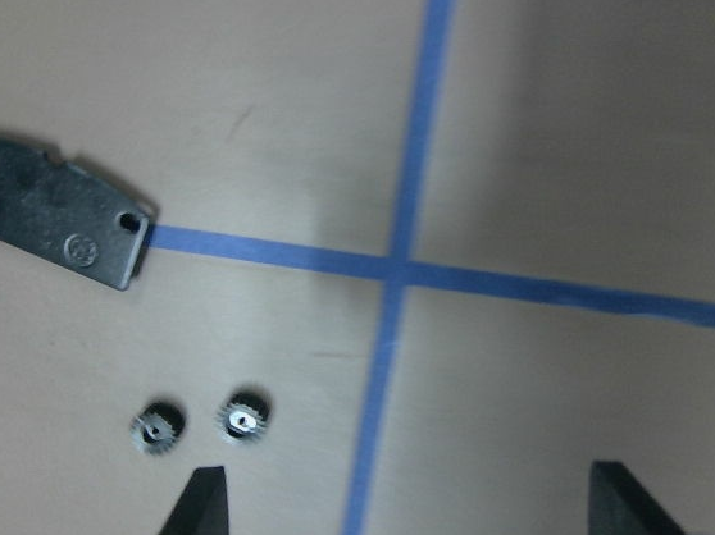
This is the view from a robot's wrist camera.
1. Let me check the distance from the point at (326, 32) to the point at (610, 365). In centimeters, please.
The straight-line distance between the point at (326, 32) and the point at (610, 365) is 19.6cm.
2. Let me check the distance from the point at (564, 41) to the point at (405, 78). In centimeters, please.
The straight-line distance between the point at (564, 41) and the point at (405, 78) is 6.7cm.
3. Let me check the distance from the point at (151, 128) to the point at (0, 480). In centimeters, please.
The straight-line distance between the point at (151, 128) and the point at (0, 480) is 21.0cm.
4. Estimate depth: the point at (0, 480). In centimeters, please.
The z-distance from the camera to the point at (0, 480) is 32.0cm.
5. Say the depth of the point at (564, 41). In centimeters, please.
The point at (564, 41) has a depth from the camera of 24.5cm.
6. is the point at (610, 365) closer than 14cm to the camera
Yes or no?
no
